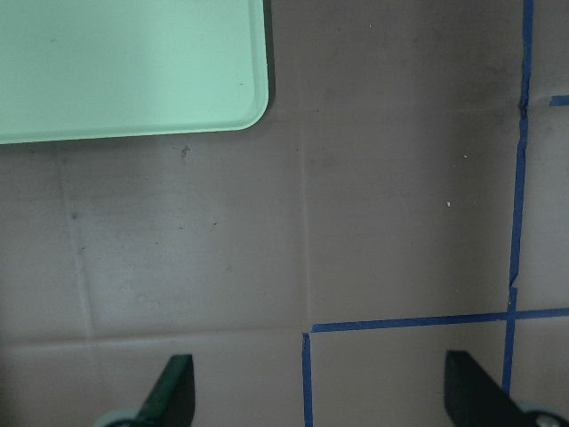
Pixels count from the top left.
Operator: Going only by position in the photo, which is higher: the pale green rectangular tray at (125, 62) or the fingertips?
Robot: the pale green rectangular tray at (125, 62)
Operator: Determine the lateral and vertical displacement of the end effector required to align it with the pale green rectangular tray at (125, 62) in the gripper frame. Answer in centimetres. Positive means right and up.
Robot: [-17.3, 18.4]
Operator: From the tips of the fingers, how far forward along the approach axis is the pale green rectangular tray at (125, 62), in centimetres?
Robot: 26.6
